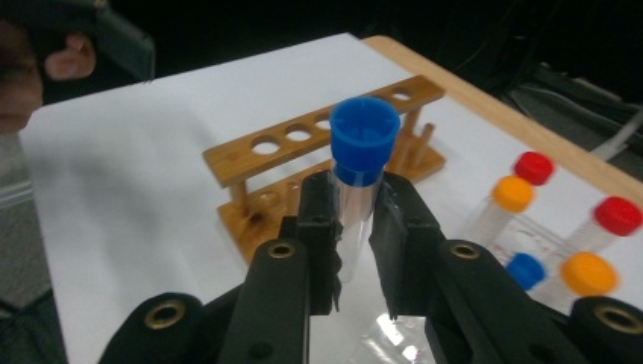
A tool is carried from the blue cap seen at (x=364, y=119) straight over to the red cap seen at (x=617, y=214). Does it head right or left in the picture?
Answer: right
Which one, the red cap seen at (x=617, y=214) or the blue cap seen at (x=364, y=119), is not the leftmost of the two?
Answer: the red cap
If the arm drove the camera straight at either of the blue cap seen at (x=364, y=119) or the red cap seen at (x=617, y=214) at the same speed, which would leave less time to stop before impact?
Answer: the blue cap
